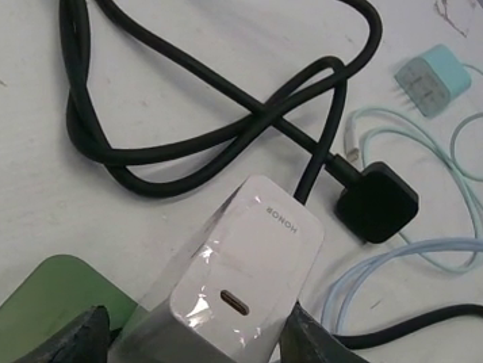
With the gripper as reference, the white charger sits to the right.
